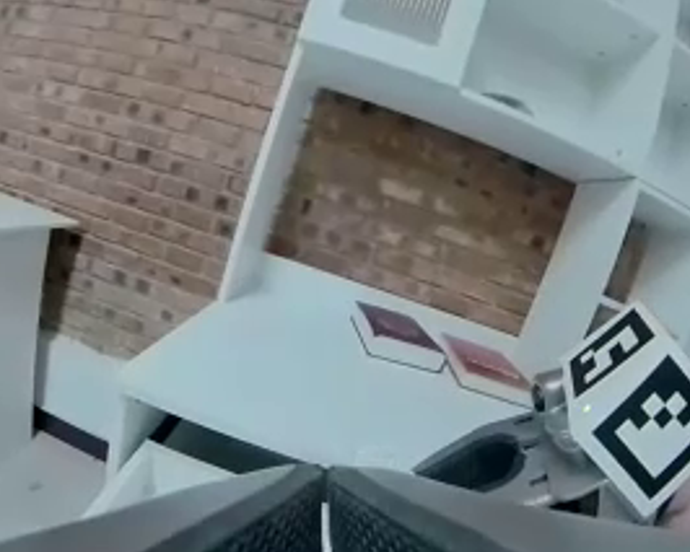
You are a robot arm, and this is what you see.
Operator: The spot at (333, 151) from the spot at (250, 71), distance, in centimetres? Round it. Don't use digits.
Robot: Thirty-one centimetres.
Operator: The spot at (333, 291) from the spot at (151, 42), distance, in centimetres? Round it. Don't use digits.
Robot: Eighty-five centimetres.
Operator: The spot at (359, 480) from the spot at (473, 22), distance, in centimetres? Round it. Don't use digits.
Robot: Seventy-six centimetres.
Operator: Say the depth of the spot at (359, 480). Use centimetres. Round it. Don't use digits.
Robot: Ten centimetres.
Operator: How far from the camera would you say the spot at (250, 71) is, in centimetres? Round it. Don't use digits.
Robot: Ninety-four centimetres.
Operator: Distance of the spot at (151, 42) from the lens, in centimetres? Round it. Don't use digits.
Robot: Ninety-two centimetres.
